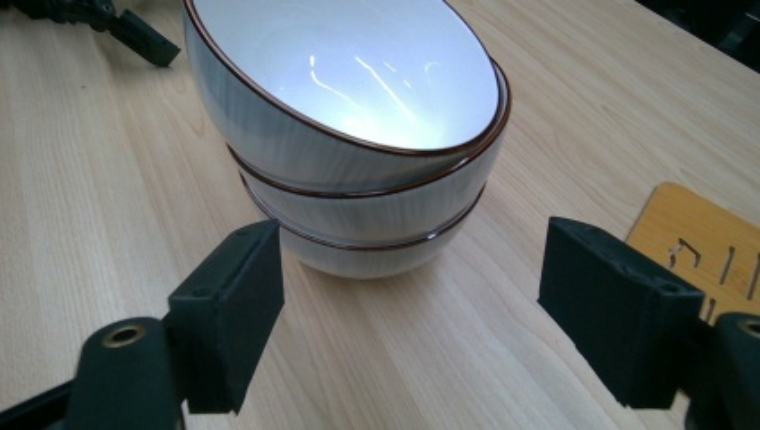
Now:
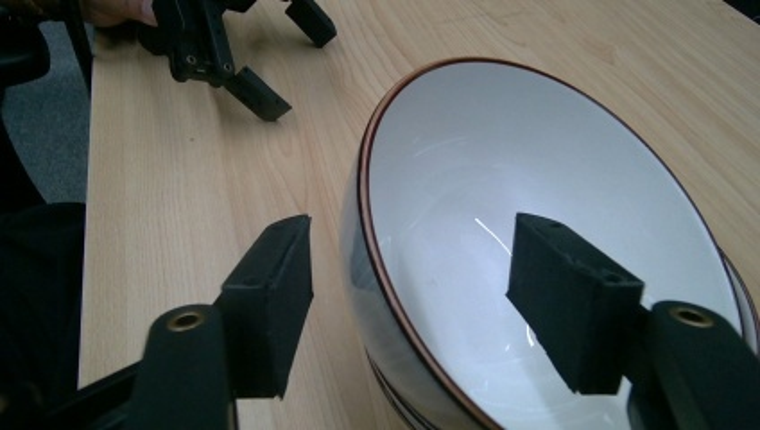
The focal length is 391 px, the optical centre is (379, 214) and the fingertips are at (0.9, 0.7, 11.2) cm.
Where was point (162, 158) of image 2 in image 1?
[52, 105]
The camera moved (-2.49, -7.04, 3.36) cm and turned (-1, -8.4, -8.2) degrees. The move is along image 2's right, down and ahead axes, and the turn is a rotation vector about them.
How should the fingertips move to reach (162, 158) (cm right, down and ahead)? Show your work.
Same point in image 1: (52, 105)
Lens distortion: small
Corrected for the turn = (52, 105) rotated by (1, 8.4, 8.2) degrees = (155, 71)
Disparity in y = 71 - 158 = -87 px
Pixels from centre = 71 - 214 = -143 px
Depth = (focal length * move down - pixels from centre * move ahead) / disparity = (391 * (-7.04) - (-143) * 3.36) / (-87) = (-2752.64 - (-480.48)) / (-87) = -2272.16 / (-87) = 26.1 cm
Right of the camera = (x - centre x) * depth / focal length = (162 - 379) * 26.1 / 391 = -14.5 cm
Down from the camera = (y - centre y) * depth / focal length = (158 - 214) * 26.1 / 391 = -3.7 cm
From the fingertips = (right, down, depth) - fingertips = (-14.5, -3.7, 26.1) - (0.9, 0.7, 11.2) = (-15.4, -4.4, 14.9) cm
Would closing now pinch that exact spot? no
